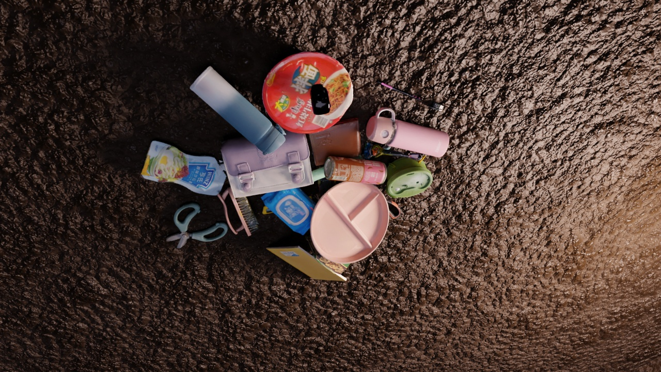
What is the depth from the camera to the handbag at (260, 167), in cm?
111.7
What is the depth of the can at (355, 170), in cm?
115.3
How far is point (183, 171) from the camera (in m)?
1.112
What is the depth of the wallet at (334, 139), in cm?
114.4
